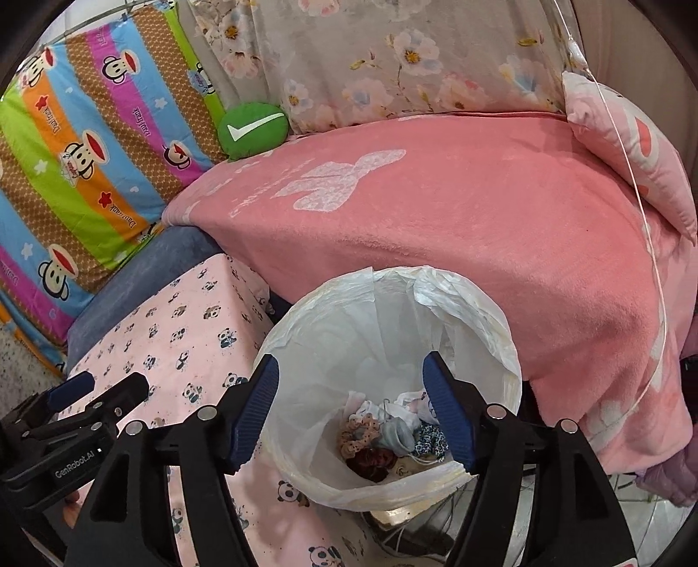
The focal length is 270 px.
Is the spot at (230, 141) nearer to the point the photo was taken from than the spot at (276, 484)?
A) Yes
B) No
B
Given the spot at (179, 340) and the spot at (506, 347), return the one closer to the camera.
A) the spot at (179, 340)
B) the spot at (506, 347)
B
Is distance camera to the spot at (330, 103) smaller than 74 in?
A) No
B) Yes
B
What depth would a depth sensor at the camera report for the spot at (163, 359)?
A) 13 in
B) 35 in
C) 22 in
A
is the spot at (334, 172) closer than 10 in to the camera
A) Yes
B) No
B
